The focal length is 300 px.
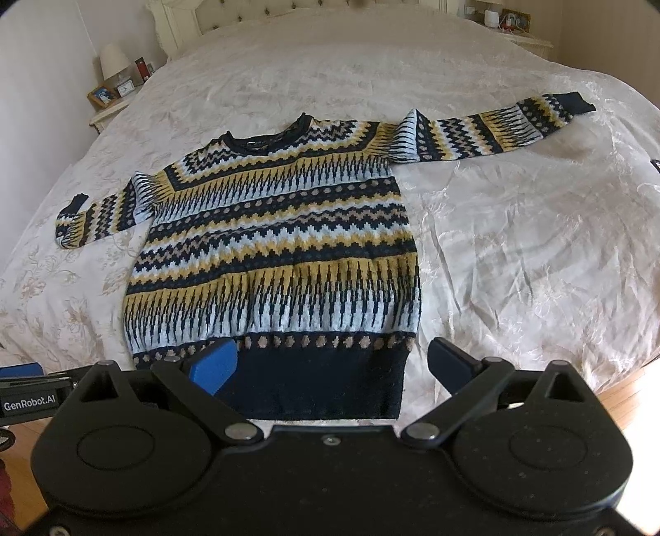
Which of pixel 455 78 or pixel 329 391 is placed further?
pixel 455 78

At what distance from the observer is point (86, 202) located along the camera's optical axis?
1.736 feet

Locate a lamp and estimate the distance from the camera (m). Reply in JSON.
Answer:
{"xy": [114, 62], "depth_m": 1.169}

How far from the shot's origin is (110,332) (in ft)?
1.083

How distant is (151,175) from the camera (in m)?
0.521

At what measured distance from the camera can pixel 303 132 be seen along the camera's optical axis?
0.527 metres

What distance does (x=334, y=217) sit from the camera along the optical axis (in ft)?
1.236

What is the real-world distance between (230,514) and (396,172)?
1.490 feet

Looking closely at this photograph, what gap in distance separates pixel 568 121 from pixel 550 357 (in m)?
0.403

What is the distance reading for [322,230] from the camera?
0.366m

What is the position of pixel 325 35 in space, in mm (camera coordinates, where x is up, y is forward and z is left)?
(975, 1021, 46)

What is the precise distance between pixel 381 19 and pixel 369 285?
4.472 feet

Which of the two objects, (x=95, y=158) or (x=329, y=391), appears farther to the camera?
(x=95, y=158)

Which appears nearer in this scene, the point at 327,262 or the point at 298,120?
the point at 327,262

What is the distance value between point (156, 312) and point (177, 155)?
397 millimetres

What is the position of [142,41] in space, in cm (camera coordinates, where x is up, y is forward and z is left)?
(140.3, 121.5, 119.8)

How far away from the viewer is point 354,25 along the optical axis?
1.043m

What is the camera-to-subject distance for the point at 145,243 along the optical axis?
0.418m
